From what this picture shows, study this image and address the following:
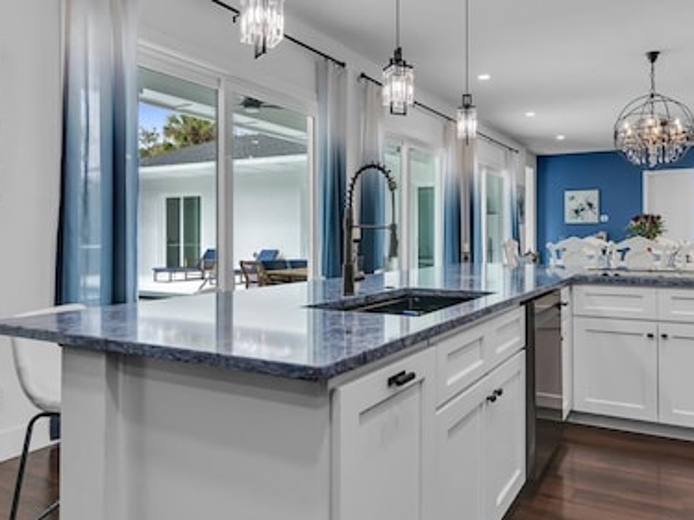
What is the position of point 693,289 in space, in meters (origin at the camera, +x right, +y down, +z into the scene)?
(1.81, 0.16, 2.84)

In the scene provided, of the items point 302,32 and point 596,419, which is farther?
point 302,32

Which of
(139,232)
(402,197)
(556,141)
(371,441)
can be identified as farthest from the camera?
(556,141)

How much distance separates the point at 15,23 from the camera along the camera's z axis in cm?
292

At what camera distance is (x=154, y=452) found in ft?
4.83

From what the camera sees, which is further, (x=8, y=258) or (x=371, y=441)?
(x=8, y=258)

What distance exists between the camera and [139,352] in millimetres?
1353

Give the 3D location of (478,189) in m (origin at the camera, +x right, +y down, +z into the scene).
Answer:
(1.88, -1.00, 8.02)

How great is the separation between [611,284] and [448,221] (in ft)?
13.4

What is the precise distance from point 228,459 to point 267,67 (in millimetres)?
3590

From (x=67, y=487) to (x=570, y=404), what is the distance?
260 cm

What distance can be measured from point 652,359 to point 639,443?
17.6 inches

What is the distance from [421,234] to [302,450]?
6.00 m

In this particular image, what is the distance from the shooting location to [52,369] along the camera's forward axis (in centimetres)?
213

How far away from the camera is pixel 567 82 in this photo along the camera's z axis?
20.0ft

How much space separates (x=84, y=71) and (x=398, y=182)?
155 inches

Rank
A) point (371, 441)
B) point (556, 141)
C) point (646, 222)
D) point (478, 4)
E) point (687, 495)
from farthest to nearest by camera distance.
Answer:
1. point (556, 141)
2. point (646, 222)
3. point (478, 4)
4. point (687, 495)
5. point (371, 441)

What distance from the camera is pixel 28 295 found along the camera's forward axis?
303 cm

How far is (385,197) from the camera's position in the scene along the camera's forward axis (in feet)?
18.4

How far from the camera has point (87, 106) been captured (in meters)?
3.08

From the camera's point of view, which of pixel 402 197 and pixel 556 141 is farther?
pixel 556 141

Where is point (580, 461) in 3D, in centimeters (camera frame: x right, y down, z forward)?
(114, 98, 274)

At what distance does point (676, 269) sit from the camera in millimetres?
3259
